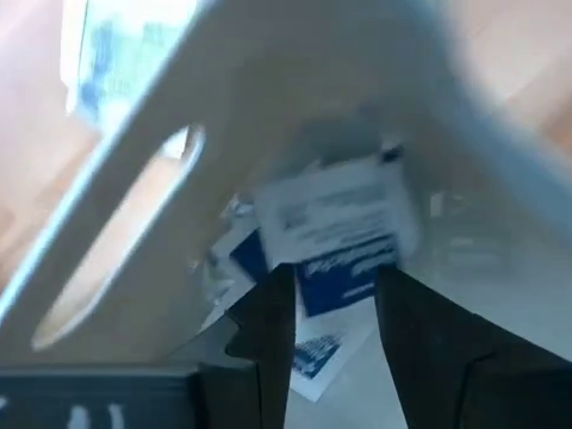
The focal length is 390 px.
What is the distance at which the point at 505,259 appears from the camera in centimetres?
13.3

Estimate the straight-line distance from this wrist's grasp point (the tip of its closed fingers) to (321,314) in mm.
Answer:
32

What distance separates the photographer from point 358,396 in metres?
0.147

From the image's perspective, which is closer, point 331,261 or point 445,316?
point 445,316

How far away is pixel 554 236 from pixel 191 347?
5.13 inches

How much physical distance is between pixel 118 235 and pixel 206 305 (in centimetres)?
4.6

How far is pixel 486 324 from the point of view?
69 millimetres

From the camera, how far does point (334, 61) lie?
5.26 inches

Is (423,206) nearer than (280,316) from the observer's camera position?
No

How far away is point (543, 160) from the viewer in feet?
0.419

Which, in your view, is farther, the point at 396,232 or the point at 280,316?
the point at 396,232

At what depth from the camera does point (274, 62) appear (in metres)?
0.136

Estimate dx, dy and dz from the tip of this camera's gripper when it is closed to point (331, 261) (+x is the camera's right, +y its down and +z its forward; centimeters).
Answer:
(0.0, -0.4, 2.4)

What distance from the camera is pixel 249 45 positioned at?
0.445ft

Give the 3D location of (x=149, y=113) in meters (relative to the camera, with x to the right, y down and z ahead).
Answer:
(-0.050, -0.037, 0.143)

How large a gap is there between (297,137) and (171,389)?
11.5 centimetres

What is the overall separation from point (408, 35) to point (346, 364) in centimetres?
12.0

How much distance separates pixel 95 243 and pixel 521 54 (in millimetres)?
174

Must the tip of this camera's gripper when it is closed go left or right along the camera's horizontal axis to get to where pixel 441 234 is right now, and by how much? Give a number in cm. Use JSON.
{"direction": "right", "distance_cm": 4.0}

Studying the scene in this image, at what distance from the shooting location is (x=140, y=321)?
15.6 centimetres

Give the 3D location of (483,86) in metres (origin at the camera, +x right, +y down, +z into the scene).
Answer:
(0.067, -0.043, 0.127)

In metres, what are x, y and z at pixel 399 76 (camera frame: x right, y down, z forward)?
(0.039, -0.047, 0.131)

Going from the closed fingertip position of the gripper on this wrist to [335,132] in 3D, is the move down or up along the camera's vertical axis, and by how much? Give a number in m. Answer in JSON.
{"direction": "up", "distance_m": 0.049}

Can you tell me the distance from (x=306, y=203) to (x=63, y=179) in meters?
0.097

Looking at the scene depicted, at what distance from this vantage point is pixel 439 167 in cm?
13.3
